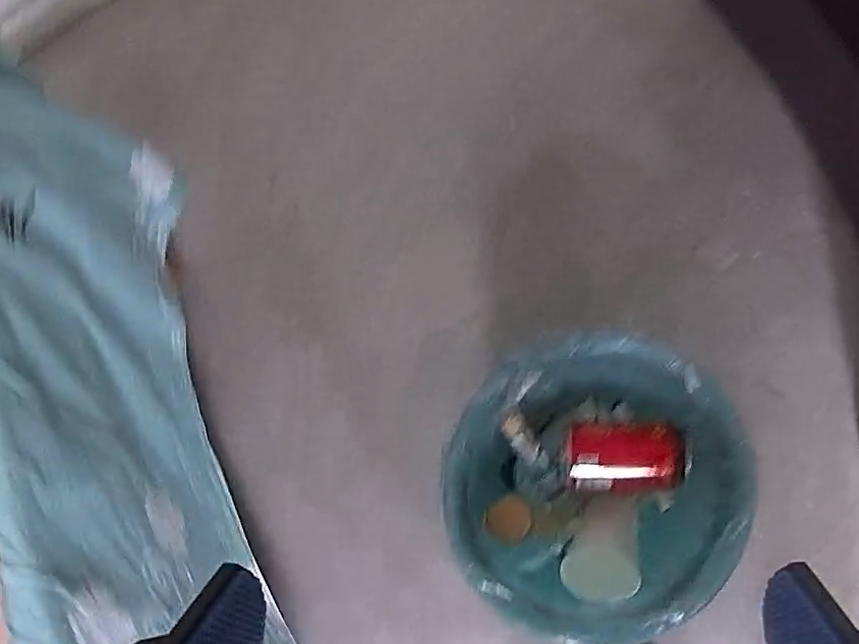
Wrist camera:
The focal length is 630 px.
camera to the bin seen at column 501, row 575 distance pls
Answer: Its depth is about 0.483 metres.
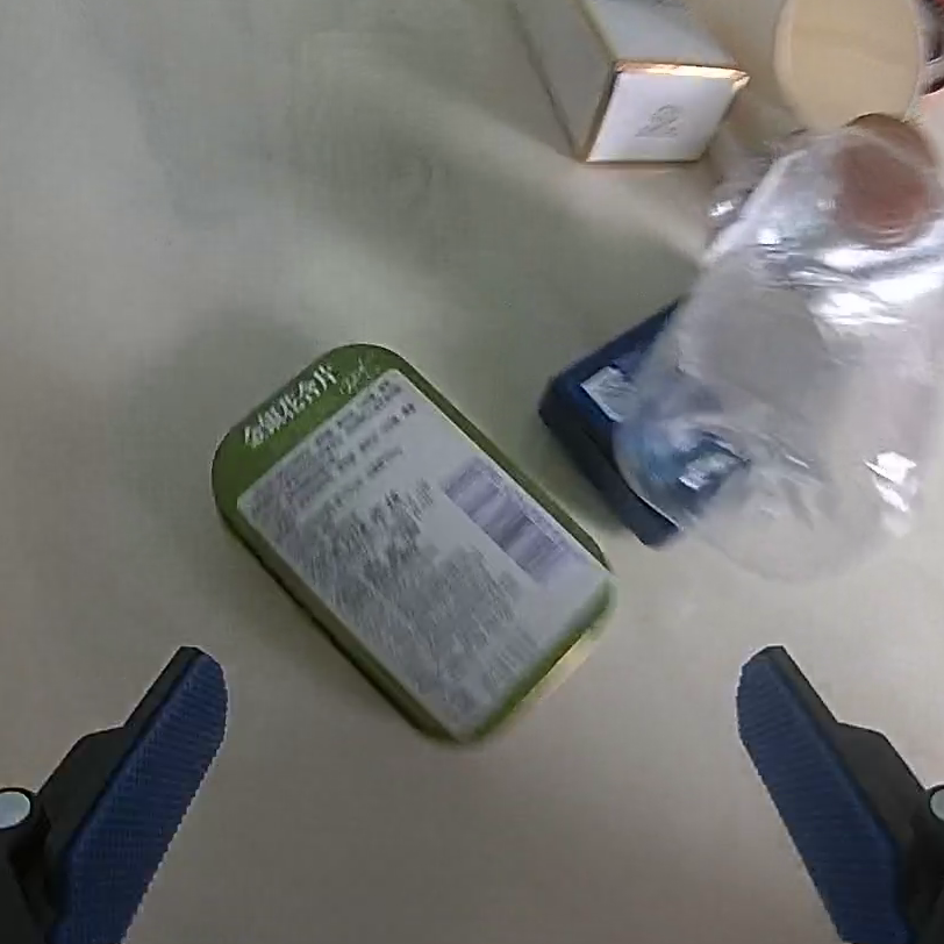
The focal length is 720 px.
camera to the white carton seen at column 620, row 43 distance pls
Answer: Its depth is about 0.200 metres.
